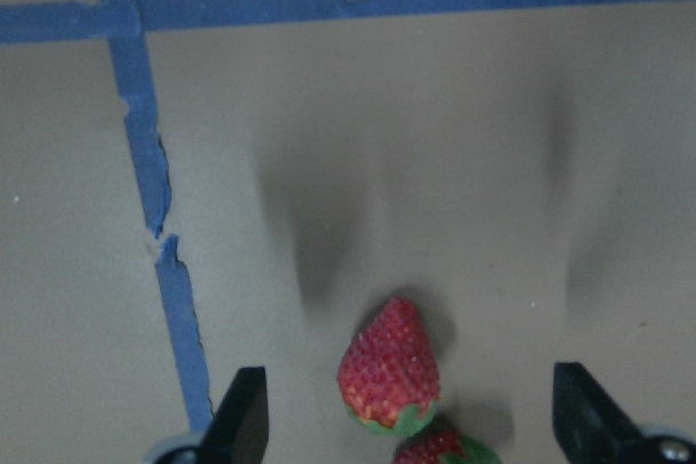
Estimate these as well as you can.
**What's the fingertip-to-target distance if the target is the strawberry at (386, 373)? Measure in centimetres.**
roughly 1.0 centimetres

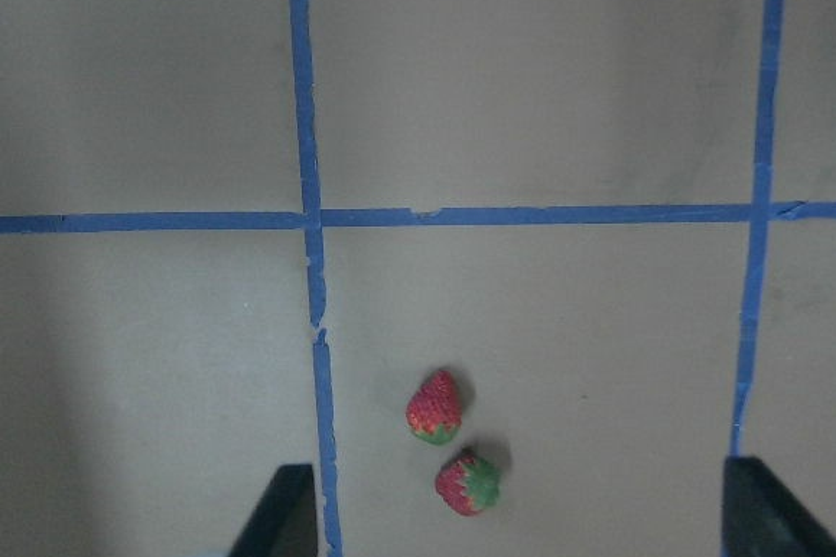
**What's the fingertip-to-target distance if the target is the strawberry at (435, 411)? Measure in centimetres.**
roughly 20.8 centimetres

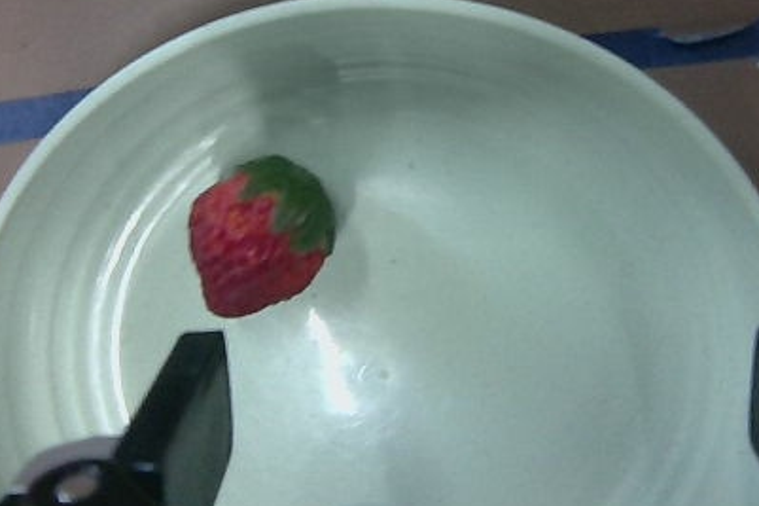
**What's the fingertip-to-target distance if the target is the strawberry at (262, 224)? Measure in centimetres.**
roughly 5.9 centimetres

